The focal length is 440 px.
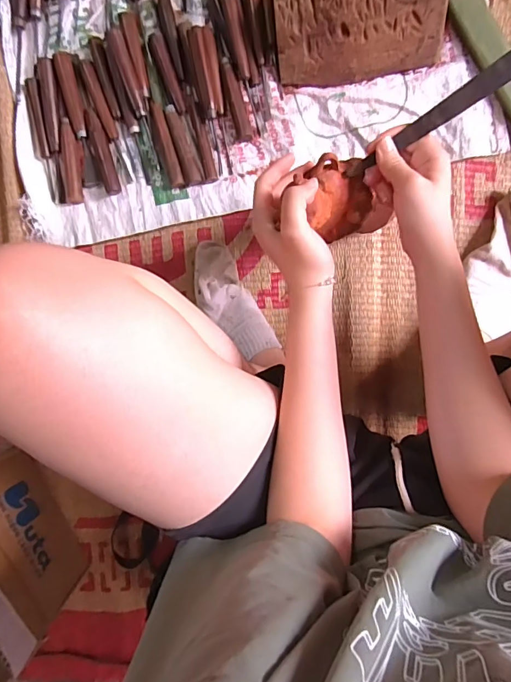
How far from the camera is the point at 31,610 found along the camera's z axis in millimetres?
565

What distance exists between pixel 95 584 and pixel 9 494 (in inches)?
8.59

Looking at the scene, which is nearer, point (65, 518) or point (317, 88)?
point (317, 88)

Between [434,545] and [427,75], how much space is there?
566 mm

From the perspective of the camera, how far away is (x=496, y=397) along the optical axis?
14.32 inches

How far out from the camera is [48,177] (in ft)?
2.123

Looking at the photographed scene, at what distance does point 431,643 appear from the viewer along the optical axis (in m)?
0.238

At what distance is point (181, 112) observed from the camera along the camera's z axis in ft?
1.997

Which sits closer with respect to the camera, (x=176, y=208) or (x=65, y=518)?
(x=176, y=208)

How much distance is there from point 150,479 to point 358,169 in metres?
0.318

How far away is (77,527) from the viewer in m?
0.707

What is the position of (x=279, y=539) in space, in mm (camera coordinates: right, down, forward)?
(18, 144, 316)

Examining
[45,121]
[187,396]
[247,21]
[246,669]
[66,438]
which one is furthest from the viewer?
[45,121]

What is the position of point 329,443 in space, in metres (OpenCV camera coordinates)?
(0.064, 0.089, 0.376)

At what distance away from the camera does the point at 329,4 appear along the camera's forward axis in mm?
519

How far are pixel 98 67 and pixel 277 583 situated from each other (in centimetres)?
66.7

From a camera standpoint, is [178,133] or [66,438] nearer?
[66,438]

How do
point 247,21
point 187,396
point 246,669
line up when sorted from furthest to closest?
point 247,21
point 187,396
point 246,669

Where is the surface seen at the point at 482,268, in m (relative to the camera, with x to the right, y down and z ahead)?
(0.302, -0.097, 0.572)

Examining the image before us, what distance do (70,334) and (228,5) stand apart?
52.8 centimetres

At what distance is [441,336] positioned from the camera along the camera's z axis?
380mm

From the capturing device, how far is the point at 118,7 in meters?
0.604

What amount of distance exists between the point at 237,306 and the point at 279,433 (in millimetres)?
272
